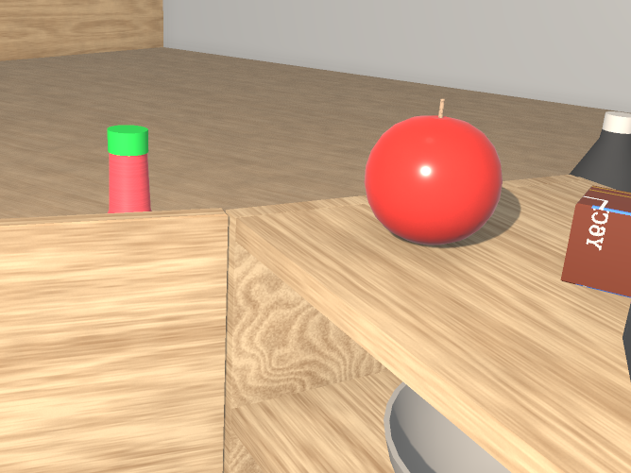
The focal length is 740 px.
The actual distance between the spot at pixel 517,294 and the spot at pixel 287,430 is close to nineteen centimetres.
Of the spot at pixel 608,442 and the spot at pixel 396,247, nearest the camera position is the spot at pixel 608,442.
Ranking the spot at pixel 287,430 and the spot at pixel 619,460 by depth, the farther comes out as the spot at pixel 287,430.
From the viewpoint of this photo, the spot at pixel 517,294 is thirty-six centimetres away.
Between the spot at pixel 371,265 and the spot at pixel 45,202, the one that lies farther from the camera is the spot at pixel 45,202.
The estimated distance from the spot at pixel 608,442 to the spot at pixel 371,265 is sixteen centimetres.
